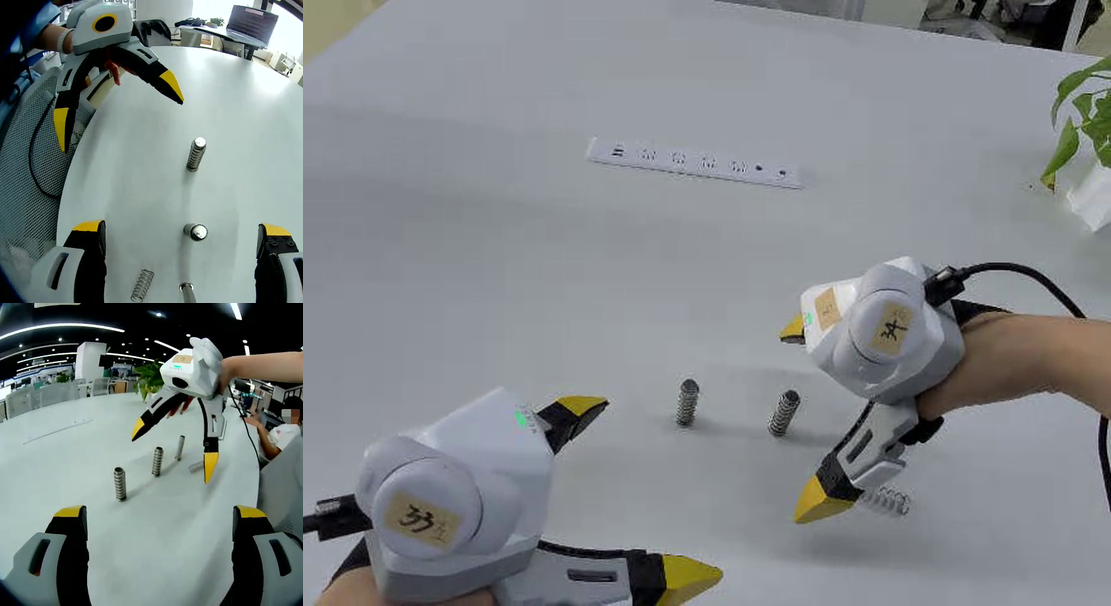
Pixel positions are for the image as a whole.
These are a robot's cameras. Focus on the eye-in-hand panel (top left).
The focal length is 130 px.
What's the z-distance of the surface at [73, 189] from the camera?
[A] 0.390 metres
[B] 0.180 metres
B

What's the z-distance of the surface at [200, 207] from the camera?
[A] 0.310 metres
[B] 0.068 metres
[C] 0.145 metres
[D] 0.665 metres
C

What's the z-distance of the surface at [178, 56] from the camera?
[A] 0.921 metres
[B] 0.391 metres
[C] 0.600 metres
B

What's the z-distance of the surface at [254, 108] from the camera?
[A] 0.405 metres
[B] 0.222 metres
B

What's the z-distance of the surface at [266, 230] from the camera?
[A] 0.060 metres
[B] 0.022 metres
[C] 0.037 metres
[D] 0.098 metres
A

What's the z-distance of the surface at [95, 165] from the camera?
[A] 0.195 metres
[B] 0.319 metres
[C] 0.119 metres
A

